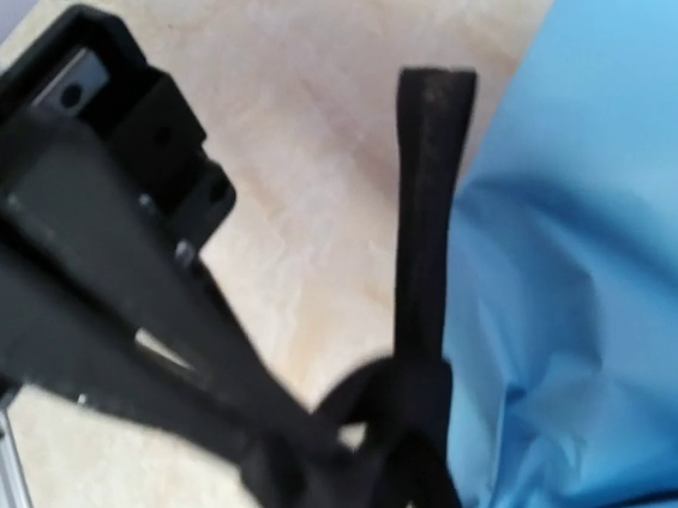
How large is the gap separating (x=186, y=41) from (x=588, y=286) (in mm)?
350

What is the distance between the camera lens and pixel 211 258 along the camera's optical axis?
1.114ft

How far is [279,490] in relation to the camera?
95 mm

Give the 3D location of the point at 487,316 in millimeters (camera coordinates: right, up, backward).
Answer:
(50, -21, -203)

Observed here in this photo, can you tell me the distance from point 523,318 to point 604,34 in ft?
0.35

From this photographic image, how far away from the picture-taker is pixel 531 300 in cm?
20.2

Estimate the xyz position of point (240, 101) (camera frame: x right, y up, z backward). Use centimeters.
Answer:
(-6.2, 9.6, -37.5)

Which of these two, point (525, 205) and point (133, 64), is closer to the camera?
point (133, 64)

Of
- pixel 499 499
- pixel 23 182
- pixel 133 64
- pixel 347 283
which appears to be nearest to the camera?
pixel 23 182

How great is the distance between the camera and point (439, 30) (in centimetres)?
31.9

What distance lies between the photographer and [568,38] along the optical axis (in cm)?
21.8

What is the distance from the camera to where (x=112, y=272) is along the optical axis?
0.329 feet

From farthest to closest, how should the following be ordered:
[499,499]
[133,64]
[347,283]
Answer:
1. [347,283]
2. [499,499]
3. [133,64]

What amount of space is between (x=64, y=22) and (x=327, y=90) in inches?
9.11

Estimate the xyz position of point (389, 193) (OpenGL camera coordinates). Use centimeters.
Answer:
(2.5, 3.0, -29.8)

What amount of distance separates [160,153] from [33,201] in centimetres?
5.2

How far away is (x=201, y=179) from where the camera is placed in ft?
0.52

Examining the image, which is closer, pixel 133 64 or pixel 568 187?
pixel 133 64

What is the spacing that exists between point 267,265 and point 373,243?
6.1cm

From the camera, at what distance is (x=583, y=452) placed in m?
0.17

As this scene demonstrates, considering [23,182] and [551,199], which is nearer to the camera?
[23,182]

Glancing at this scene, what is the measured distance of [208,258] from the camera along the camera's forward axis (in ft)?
1.12

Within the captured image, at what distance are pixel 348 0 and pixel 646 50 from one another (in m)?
0.22
